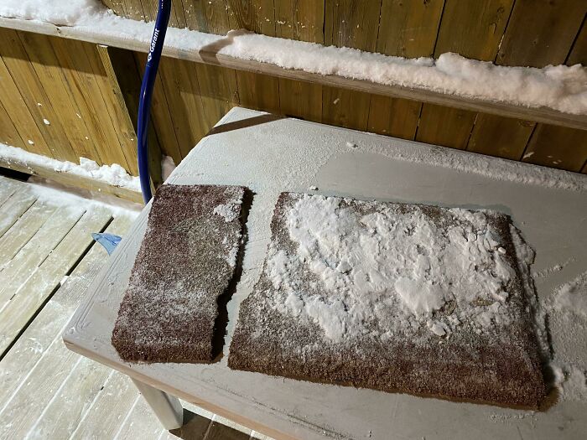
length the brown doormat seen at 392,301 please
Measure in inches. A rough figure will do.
20 in.

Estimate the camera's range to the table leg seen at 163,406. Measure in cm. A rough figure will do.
124 cm.

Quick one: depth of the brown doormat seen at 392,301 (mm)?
1003 mm.

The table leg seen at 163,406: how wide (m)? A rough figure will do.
0.06 m.

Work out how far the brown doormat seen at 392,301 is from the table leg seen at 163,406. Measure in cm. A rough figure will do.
59 cm.

